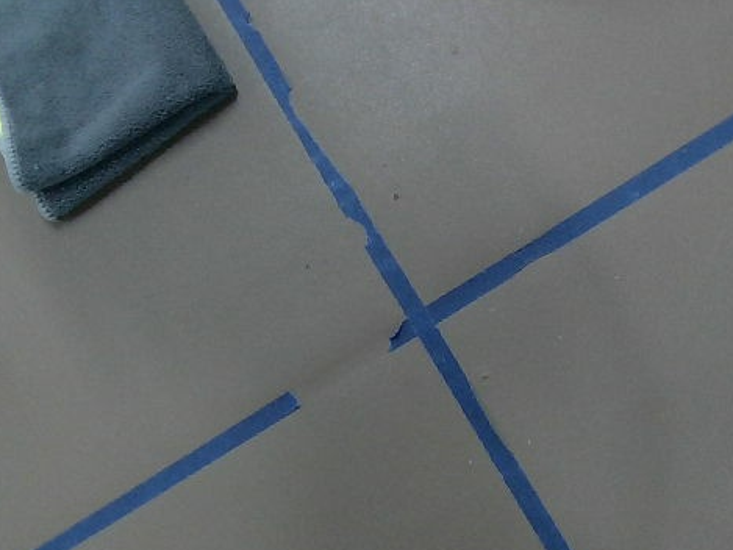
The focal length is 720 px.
[request] The surface at column 213, row 536 — depth? A rough figure will do. Reply in plain English.
[reply] The surface at column 213, row 536 sits about 352 millimetres away.
[request] What is the distance between the camera and the surface at column 325, row 188? A rough figure will do. Reply in plain English.
[reply] It's about 356 millimetres away.
[request] How far is the surface at column 429, row 424 from the surface at column 308, row 489? A rough figure will do. Reply in plain English.
[reply] It's about 67 millimetres.
[request] Length of the straight line joining the surface at column 436, row 149 and the surface at column 230, row 42? A rough figure will do. Reply in plain English.
[reply] My estimate is 121 millimetres.
[request] camera to the surface at column 436, row 149 distance pls
A rough figure will do. Reply in plain English.
[reply] Estimated at 347 millimetres.
[request] So is the surface at column 183, row 549 further from the camera than 220 millimetres, would you say? Answer yes or no.
[reply] Yes.
[request] Report the depth value at the surface at column 230, row 42. A rough figure will do. Reply in plain English.
[reply] I'd say 373 millimetres.
[request] Any idea how far the surface at column 213, row 536 is from the surface at column 183, row 549? A rough figure will do. Reply in plain English.
[reply] My estimate is 17 millimetres.
